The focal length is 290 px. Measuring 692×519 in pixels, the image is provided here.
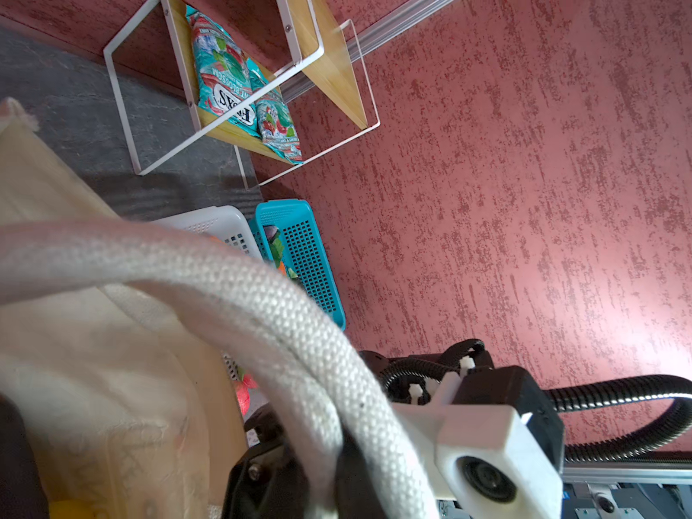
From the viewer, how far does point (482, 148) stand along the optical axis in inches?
26.57

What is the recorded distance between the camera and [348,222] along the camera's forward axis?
2.606 ft

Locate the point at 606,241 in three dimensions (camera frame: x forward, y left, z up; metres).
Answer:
(0.640, -0.523, 0.035)

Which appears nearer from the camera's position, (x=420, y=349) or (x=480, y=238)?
(x=480, y=238)

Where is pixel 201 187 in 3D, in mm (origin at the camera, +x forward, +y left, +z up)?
(583, 304, 142)

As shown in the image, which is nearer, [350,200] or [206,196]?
[206,196]

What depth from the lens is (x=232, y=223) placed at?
511 millimetres

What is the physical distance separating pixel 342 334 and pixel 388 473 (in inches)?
1.29

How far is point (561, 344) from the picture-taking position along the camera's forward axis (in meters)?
0.696

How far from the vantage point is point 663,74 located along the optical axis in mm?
576

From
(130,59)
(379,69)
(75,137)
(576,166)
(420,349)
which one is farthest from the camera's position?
(420,349)

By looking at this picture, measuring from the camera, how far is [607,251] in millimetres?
644

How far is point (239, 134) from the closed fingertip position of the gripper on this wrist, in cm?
48.1

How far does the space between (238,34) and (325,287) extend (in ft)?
1.868

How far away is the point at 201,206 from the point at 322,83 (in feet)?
1.120

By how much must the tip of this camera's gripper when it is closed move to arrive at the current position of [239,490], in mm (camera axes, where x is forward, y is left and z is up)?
(29, 37, -43)

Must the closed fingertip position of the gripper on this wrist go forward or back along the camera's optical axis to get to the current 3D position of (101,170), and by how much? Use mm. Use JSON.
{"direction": "forward", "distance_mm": 311}

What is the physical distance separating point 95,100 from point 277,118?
0.288m

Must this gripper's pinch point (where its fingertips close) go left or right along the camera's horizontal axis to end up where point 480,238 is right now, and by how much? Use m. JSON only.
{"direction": "right", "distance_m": 0.317}

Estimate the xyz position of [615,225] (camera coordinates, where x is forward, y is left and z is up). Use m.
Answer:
(0.632, -0.534, 0.065)

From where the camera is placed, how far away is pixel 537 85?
62.9cm

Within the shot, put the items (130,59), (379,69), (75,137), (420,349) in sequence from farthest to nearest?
1. (420,349)
2. (379,69)
3. (130,59)
4. (75,137)

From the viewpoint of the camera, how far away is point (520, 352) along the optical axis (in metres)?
0.723

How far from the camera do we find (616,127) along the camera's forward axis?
0.606m

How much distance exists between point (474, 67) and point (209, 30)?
0.540 metres

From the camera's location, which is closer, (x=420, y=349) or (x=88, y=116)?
(x=88, y=116)

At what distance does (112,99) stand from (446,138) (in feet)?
2.168
